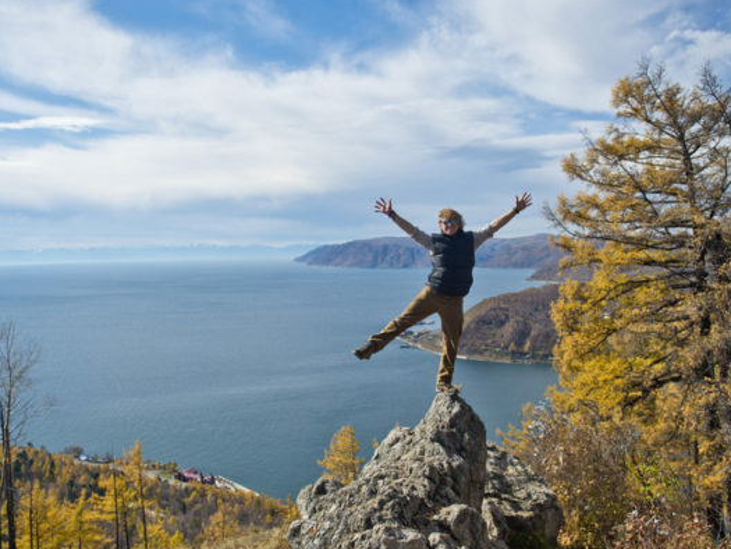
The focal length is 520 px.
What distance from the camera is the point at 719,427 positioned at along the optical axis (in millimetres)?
10004

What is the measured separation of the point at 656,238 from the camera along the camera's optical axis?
36.5 feet

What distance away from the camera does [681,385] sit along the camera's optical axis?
34.9 feet

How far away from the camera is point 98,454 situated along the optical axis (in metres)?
56.6

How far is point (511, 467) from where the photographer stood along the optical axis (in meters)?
8.10

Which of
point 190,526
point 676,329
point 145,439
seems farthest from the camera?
point 145,439

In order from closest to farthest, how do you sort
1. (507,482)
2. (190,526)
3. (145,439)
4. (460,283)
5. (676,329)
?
(460,283) → (507,482) → (676,329) → (190,526) → (145,439)

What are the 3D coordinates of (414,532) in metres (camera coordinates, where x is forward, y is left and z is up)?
(4.37, -0.39, -2.15)

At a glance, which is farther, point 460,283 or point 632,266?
point 632,266

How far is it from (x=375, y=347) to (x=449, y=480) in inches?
64.0

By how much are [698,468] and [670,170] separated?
5.66 m

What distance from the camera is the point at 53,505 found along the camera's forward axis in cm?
2854

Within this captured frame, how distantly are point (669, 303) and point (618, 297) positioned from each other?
3.07 feet

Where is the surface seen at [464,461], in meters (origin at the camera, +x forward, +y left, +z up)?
(5.79, -1.06, -2.05)

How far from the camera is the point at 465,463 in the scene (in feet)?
19.0

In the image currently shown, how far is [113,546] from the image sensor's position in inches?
1758

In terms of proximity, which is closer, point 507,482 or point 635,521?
point 635,521

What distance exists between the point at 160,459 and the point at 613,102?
53.3 meters

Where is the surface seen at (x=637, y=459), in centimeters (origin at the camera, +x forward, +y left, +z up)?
(1073, -535, -367)

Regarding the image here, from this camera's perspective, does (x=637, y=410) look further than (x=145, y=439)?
No

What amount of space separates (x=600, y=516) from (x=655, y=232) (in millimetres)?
6007

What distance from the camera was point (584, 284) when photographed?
39.8 ft

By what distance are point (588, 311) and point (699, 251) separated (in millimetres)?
2512
